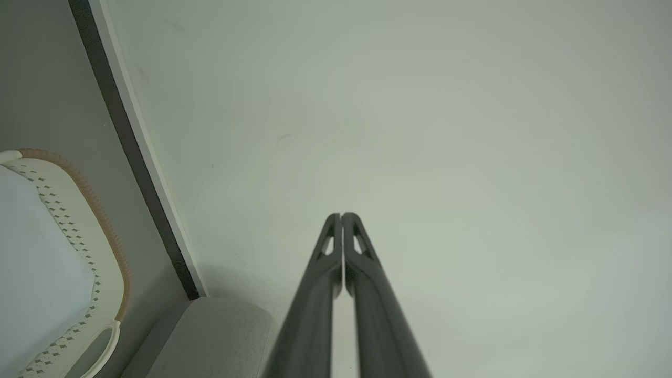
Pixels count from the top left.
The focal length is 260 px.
Work out how far the surface at column 345, row 204 is from the camera's viewpoint.
25 inches

Compute the depth of the surface at column 333, row 130 in camera coordinates.
22 inches

Of the surface at column 224, row 126 and the surface at column 232, row 307, which one is farther from the camera?
the surface at column 232, row 307

What's the range from the camera to the surface at column 334, row 163?
23 inches

Between the surface at column 232, row 307 and the surface at column 621, row 105, what's the distance?
39 inches

I need the actual distance from the surface at column 334, row 163 to the surface at column 333, row 130, not the on-screen one.
3 inches

Say how far the surface at column 415, row 109 is from the surface at column 224, row 126.
16 inches

Camera distance of the surface at column 621, row 105?
19 inches

